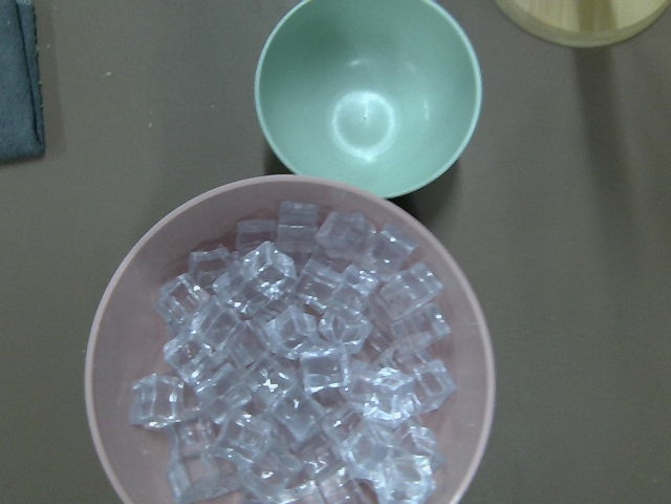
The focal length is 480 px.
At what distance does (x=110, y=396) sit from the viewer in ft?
0.823

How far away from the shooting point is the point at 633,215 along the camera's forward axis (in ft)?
1.102

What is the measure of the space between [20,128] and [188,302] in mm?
189

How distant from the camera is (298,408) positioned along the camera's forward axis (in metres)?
0.270

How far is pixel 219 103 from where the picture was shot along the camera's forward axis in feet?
1.146

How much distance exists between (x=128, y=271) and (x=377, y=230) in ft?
0.437

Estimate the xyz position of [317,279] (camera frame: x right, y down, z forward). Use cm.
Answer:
(-1.1, 1.7, 28.4)

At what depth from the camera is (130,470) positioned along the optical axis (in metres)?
0.245

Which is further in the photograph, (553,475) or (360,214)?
(553,475)

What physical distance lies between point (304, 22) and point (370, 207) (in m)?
0.138

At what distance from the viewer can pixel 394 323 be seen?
0.281 metres

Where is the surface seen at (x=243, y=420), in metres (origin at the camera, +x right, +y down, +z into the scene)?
(-0.051, 0.094, 0.268)

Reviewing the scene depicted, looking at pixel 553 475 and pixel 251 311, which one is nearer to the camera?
pixel 251 311

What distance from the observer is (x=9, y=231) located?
1.130ft

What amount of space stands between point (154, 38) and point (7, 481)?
32.7cm

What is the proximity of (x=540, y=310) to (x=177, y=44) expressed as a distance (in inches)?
12.58

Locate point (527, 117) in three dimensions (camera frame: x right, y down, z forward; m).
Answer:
(0.136, -0.095, 0.344)

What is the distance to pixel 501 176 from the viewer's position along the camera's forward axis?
34.1 cm

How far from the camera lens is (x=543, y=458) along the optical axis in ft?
1.061

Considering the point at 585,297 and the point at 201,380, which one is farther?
the point at 585,297

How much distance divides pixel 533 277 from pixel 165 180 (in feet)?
0.875
